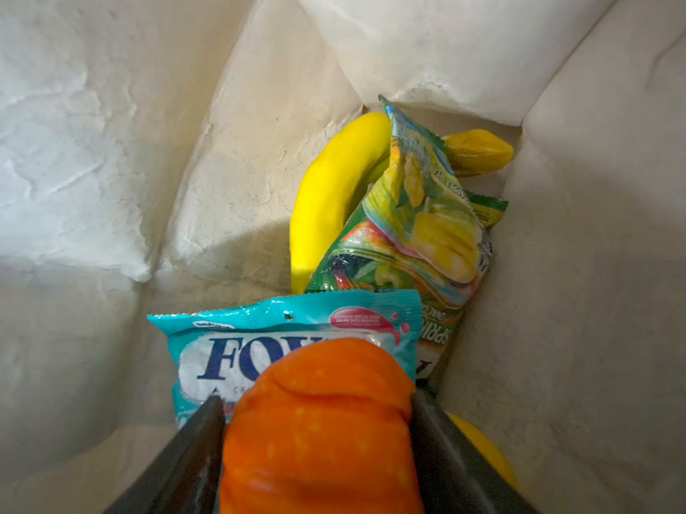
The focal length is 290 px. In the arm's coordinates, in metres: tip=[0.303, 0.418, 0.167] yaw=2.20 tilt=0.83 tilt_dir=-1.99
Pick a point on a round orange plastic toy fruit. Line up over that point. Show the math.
Round orange plastic toy fruit: at (317, 449)
Going straight down, the gripper lands at: (312, 408)
Gap right in the image ≈ 0.013 m
Gap up in the image ≈ -0.002 m
Image right, in the arm's axes = (cos(yaw), sin(yaw)) = (cos(2.20), sin(2.20)) = (-0.589, 0.808)
Image up, in the arm's axes = (-sin(yaw), cos(yaw)) = (-0.808, -0.589)
Move = gap right × image right + gap up × image up = 0.013 × (-0.589, 0.808) + (-0.002) × (-0.808, -0.589) = (-0.006, 0.012) m
Target = tip + move = (0.303, 0.418) + (-0.006, 0.012) = (0.297, 0.430) m
Distance to move = √((-0.006)² + 0.012²) = 0.013 m
Already lined up (within 0.02 m)? 0.013 < 0.02, so yes
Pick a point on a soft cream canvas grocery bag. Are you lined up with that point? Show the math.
Soft cream canvas grocery bag: at (49, 133)
Going straight down, the gripper lands at: (312, 408)
Gap right in the image ≈ -0.069 m
Gap up in the image ≈ 0.084 m
Image right, in the arm's axes = (cos(yaw), sin(yaw)) = (cos(2.20), sin(2.20)) = (-0.589, 0.808)
Image up, in the arm's axes = (-sin(yaw), cos(yaw)) = (-0.808, -0.589)
Move = gap right × image right + gap up × image up = -0.069 × (-0.589, 0.808) + 0.084 × (-0.808, -0.589) = (-0.027, -0.105) m
Target = tip + move = (0.303, 0.418) + (-0.027, -0.105) = (0.276, 0.313) m
Distance to move = √((-0.027)² + (-0.105)²) = 0.108 m
Lined up (within 0.02 m)? 0.108 ≥ 0.02, so no
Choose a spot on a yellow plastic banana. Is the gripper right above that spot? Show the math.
Yellow plastic banana: at (330, 186)
Going straight down, the gripper lands at: (312, 408)
Gap right in the image ≈ -0.017 m (measured parallel to the ground, though from here the point appears right of the landing spot)
Gap up in the image ≈ 0.096 m
Image right, in the arm's axes = (cos(yaw), sin(yaw)) = (cos(2.20), sin(2.20)) = (-0.589, 0.808)
Image up, in the arm's axes = (-sin(yaw), cos(yaw)) = (-0.808, -0.589)
Move = gap right × image right + gap up × image up = -0.017 × (-0.589, 0.808) + 0.096 × (-0.808, -0.589) = (-0.068, -0.070) m
Target = tip + move = (0.303, 0.418) + (-0.068, -0.070) = (0.235, 0.348) m
Distance to move = √((-0.068)² + (-0.070)²) = 0.098 m
Lined up (within 0.02 m)? 0.098 ≥ 0.02, so no
